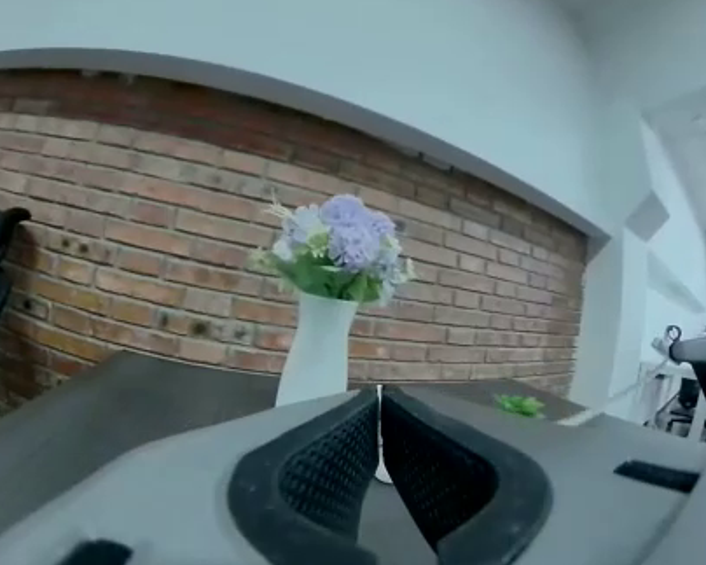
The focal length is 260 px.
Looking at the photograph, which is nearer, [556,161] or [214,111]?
[214,111]

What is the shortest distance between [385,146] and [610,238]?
114.5cm

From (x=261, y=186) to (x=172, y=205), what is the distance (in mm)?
221

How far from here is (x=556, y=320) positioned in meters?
0.945

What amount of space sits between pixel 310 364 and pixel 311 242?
0.158 m

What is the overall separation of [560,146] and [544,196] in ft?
0.845

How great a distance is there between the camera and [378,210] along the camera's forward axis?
698 millimetres

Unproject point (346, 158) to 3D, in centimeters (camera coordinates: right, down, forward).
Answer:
(-1.9, -33.6, 66.7)

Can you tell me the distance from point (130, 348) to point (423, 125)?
2.960ft

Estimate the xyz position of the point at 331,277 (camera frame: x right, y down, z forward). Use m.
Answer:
(-0.023, -0.005, 0.274)

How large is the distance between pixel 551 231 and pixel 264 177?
109.9 centimetres

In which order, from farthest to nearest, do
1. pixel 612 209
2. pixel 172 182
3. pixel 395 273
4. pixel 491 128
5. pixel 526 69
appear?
1. pixel 612 209
2. pixel 526 69
3. pixel 491 128
4. pixel 172 182
5. pixel 395 273

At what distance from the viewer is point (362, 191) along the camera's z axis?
68.3 cm

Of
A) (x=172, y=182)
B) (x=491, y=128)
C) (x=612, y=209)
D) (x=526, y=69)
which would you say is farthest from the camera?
(x=612, y=209)

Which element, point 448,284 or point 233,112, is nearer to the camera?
point 233,112

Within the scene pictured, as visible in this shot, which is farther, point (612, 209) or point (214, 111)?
point (612, 209)

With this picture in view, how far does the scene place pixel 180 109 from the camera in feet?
1.745

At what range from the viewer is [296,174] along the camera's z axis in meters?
0.630

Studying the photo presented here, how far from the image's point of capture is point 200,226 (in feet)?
1.867

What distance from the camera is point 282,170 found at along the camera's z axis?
62.0cm

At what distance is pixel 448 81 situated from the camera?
1.954 ft

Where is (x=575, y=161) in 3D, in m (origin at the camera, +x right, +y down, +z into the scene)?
(0.892, -0.468, 0.787)

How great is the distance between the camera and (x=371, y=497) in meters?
0.277
